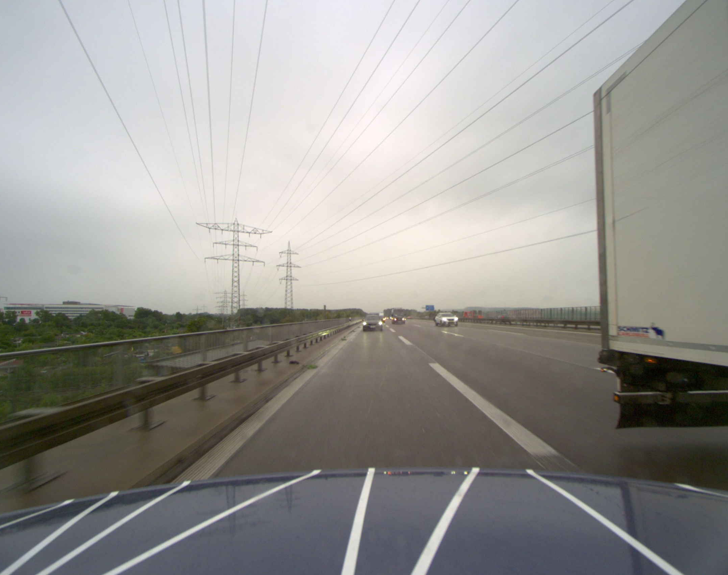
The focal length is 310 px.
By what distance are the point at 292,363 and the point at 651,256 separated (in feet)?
29.7

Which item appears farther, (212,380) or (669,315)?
(212,380)

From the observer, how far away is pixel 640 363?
276 centimetres

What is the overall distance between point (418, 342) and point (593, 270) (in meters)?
15.0

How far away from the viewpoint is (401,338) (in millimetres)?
21764

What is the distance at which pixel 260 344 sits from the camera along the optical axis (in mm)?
10423

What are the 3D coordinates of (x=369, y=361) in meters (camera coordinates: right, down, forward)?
(0.19, 2.60, 10.62)

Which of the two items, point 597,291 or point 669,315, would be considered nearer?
point 669,315

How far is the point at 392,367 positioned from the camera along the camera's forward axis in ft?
31.9

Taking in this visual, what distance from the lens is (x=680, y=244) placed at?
2.46m

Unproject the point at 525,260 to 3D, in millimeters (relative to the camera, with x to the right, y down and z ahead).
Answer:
(2627, -424, 4995)

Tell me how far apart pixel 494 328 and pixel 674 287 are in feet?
96.4

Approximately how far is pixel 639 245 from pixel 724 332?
101cm

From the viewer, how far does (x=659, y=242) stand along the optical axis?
266 centimetres

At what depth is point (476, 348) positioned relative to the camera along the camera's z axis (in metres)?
14.1

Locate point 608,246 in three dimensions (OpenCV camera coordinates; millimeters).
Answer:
(2587, -431, 3252)

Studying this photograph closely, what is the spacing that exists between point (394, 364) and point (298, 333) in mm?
6748

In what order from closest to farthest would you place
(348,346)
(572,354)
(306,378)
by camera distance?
(572,354) < (306,378) < (348,346)

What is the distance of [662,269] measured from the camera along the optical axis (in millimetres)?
2604

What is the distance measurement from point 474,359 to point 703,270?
9066mm

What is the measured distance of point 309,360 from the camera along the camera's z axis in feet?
34.4

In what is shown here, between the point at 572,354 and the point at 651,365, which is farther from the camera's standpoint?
the point at 572,354

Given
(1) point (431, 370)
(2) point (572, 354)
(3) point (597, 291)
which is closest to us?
(3) point (597, 291)
